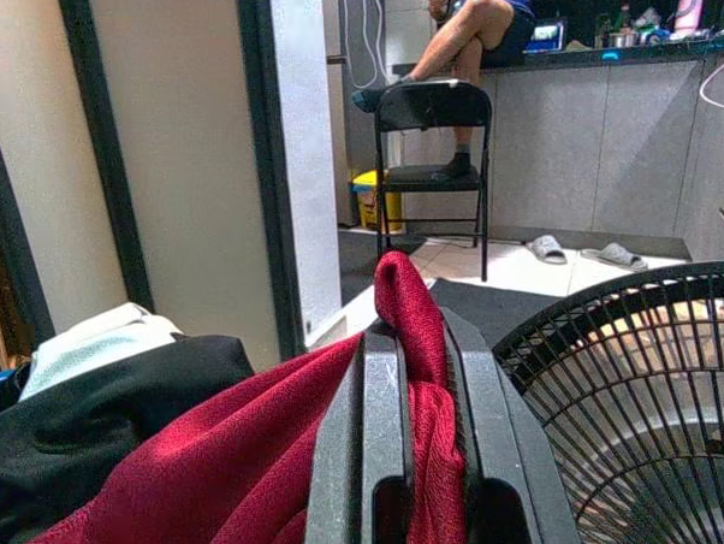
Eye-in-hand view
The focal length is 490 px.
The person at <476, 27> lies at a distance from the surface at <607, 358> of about 64.2 inches.
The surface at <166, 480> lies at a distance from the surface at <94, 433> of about 6.9 inches.
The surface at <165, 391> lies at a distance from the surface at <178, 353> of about 0.9 inches.
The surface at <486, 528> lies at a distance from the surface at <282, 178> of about 42.0 inches.
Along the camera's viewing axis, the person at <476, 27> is 63.8 inches out.
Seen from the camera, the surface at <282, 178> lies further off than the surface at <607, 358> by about 32.4 inches.
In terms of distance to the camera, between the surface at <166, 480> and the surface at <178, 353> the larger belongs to the surface at <178, 353>.
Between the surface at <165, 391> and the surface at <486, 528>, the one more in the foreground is the surface at <486, 528>.
